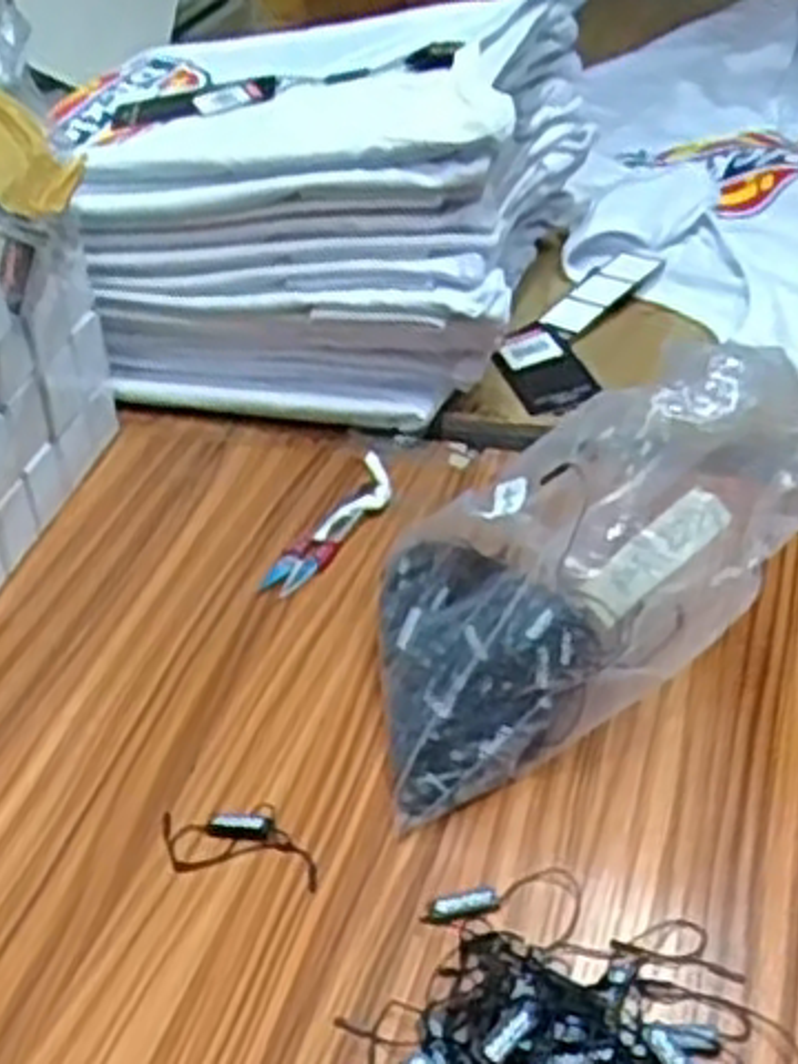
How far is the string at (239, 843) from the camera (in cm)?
56.1
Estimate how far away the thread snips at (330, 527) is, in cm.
73.3
